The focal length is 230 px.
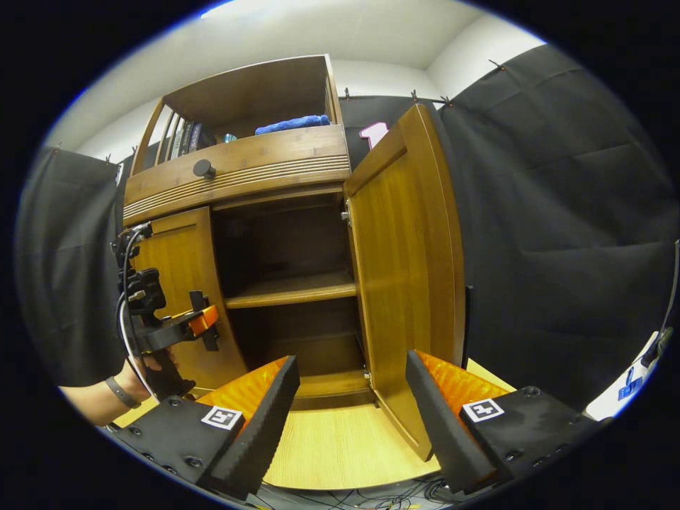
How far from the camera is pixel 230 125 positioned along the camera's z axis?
2.481ft

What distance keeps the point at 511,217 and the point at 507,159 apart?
0.356 meters

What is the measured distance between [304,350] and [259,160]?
732mm

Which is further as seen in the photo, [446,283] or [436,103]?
[436,103]

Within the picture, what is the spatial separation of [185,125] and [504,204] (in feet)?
4.943

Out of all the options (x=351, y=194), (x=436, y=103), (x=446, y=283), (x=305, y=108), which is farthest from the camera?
(x=436, y=103)

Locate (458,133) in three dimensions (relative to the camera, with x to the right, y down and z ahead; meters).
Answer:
(0.779, -0.924, 1.154)

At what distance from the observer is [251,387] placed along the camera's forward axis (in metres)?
0.093

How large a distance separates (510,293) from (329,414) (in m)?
1.013

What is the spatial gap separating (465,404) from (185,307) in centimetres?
56.3

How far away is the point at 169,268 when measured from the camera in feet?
1.395

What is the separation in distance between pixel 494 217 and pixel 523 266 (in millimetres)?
344

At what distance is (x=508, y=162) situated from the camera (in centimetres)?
83.6

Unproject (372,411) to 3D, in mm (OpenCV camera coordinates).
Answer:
(90, 510, 504)

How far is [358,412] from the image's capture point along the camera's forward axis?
50.6 centimetres

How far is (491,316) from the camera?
3.274 ft

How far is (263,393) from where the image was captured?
0.089 metres

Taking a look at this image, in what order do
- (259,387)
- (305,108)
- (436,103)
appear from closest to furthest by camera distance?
(259,387) → (305,108) → (436,103)

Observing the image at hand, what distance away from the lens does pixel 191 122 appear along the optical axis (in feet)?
1.962

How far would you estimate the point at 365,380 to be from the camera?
0.552 meters

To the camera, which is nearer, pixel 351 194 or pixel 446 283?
pixel 446 283

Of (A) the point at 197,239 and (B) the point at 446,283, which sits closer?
(B) the point at 446,283

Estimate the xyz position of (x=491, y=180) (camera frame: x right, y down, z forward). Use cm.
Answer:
(81.9, -46.5, 97.6)
